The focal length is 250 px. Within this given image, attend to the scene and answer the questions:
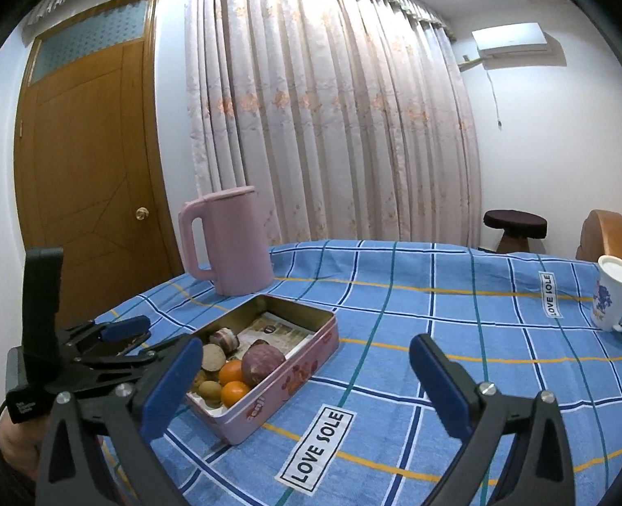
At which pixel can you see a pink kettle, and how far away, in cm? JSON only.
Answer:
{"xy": [230, 247], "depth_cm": 48.1}

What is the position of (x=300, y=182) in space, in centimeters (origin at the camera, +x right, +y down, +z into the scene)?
(-4.7, -33.9, 117.6)

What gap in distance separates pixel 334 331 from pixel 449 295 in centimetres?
22.0

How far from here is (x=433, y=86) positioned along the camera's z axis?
61.38 inches

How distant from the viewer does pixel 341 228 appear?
4.650 ft

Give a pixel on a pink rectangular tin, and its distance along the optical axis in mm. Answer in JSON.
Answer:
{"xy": [295, 366], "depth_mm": 242}

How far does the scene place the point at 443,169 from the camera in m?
1.786

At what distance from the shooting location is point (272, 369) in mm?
223

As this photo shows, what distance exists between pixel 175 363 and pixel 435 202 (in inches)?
80.54

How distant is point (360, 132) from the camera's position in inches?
51.76

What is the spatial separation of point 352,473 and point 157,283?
3.817 feet

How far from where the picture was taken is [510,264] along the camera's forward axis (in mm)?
338

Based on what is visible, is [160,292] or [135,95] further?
[135,95]

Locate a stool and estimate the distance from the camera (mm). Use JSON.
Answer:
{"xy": [514, 226], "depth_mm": 1463}

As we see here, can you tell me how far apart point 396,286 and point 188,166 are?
0.950m

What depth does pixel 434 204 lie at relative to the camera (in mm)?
1768

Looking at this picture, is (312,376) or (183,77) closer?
(312,376)

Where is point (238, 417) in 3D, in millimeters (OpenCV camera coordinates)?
(-63, 144, 179)

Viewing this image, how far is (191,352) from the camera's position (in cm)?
9.1

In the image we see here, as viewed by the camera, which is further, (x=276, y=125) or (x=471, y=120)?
(x=471, y=120)

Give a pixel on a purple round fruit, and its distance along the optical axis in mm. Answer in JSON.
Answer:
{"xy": [262, 365], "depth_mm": 221}
